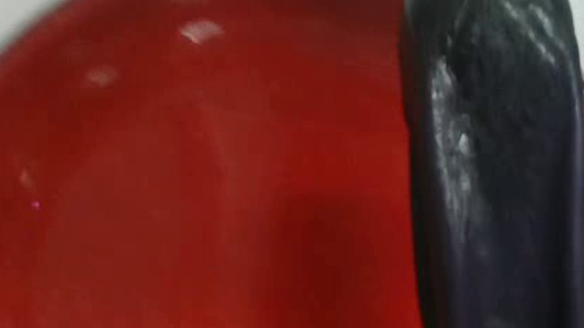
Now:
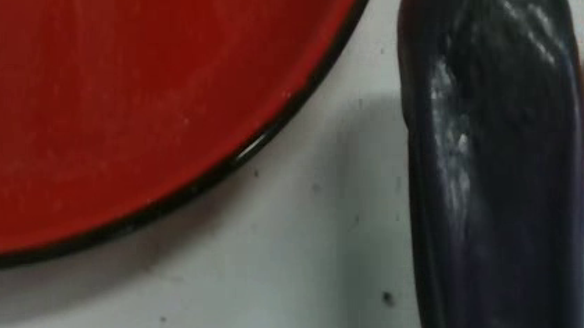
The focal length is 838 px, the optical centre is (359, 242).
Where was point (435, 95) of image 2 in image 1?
moved
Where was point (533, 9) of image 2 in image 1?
moved
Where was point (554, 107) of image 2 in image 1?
moved
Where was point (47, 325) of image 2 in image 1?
out of view
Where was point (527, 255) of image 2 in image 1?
moved
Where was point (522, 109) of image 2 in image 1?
moved
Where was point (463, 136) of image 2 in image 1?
moved
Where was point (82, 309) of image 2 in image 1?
out of view
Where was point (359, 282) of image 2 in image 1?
out of view
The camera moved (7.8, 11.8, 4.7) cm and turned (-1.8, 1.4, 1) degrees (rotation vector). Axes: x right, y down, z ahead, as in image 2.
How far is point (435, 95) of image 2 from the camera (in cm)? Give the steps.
Same point in image 1: it moved, so can't triangulate
Depth by eye: about 14.7 cm
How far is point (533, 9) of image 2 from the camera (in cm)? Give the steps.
Same point in image 1: it moved, so can't triangulate
Depth by eye: about 14.5 cm
